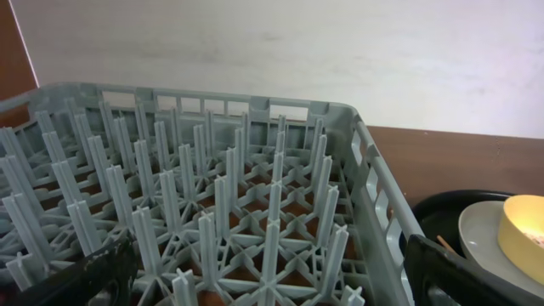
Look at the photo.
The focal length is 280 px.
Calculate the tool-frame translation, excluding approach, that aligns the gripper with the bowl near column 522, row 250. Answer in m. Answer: The gripper should go 0.258 metres to the right and 0.142 metres down.
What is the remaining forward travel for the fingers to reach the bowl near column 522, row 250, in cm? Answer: 13.9 centimetres or so.
